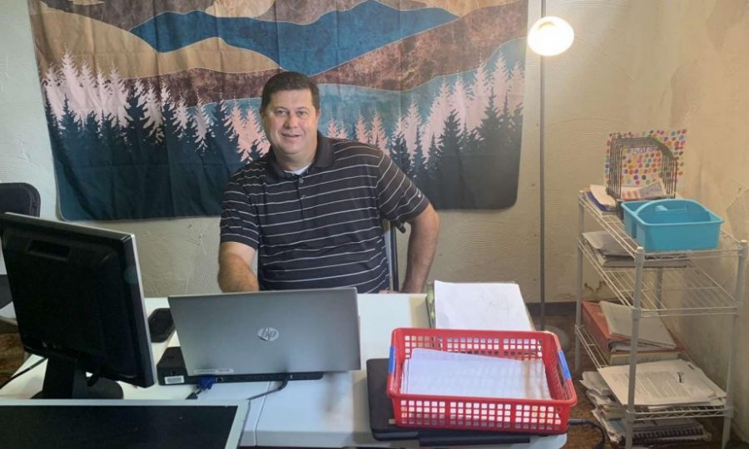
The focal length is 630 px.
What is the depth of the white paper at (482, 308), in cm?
150.8
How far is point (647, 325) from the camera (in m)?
2.295
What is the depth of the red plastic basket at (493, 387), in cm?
110.6
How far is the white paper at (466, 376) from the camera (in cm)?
120.6
